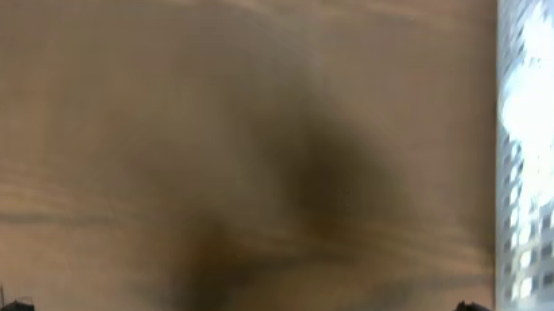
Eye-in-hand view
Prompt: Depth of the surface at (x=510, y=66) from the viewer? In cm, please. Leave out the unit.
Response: 29.5

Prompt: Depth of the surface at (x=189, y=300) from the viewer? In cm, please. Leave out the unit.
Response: 24.5

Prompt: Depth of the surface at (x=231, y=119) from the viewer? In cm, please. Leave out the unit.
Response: 29.8

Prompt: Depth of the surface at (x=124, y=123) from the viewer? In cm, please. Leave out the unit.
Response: 29.4

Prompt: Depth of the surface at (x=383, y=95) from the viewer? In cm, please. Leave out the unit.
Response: 31.1

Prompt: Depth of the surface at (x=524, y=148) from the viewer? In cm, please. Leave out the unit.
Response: 25.0

